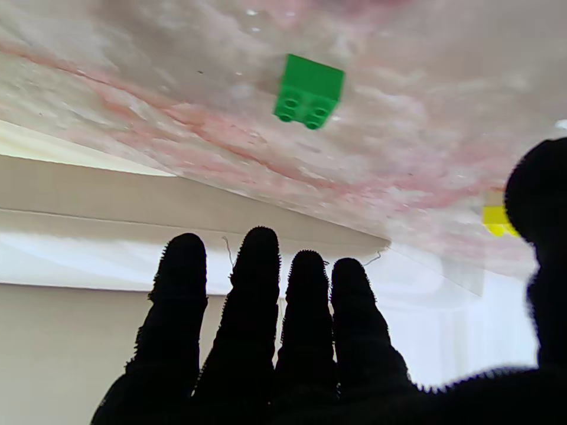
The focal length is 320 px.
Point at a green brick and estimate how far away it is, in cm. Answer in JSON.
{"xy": [311, 80], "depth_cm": 16.8}
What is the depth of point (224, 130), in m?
0.268
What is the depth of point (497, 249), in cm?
49.5
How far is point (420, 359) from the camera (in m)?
0.579
